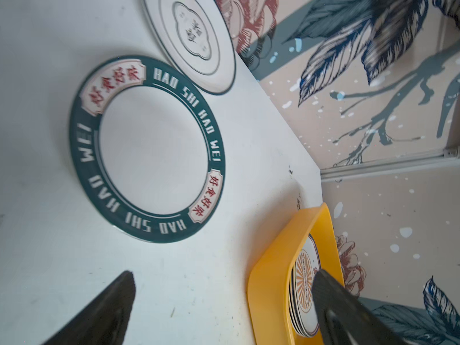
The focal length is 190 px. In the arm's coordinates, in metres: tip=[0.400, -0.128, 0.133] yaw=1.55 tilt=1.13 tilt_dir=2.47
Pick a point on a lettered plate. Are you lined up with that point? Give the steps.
Lettered plate: at (190, 29)
Going straight down, the gripper lands at: (113, 263)
Gap right in the image ≈ 0.050 m
Gap up in the image ≈ 0.288 m
Image right, in the arm's axes = (cos(yaw), sin(yaw)) = (cos(1.55), sin(1.55)) = (0.021, 1.000)
Image up, in the arm's axes = (-sin(yaw), cos(yaw)) = (-1.000, 0.021)
Move = gap right * image right + gap up * image up = 0.050 * (0.021, 1.000) + 0.288 * (-1.000, 0.021) = (-0.287, 0.056) m
Goal = tip + move = (0.400, -0.128) + (-0.287, 0.056) = (0.113, -0.072) m
Distance to move = sqrt((-0.287)^2 + 0.056^2) = 0.292 m
Lined up (within 0.02 m)? 0.292 >= 0.02, so no
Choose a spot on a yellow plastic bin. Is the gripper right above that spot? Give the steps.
Yellow plastic bin: at (270, 273)
Going straight down, the gripper lands at: (113, 263)
Gap right in the image ≈ 0.197 m
Gap up in the image ≈ -0.026 m
Image right, in the arm's axes = (cos(yaw), sin(yaw)) = (cos(1.55), sin(1.55)) = (0.021, 1.000)
Image up, in the arm's axes = (-sin(yaw), cos(yaw)) = (-1.000, 0.021)
Move = gap right * image right + gap up * image up = 0.197 * (0.021, 1.000) + (-0.026) * (-1.000, 0.021) = (0.030, 0.196) m
Goal = tip + move = (0.400, -0.128) + (0.030, 0.196) = (0.430, 0.068) m
Distance to move = sqrt(0.030^2 + 0.196^2) = 0.198 m
Lined up (within 0.02 m)? 0.198 >= 0.02, so no
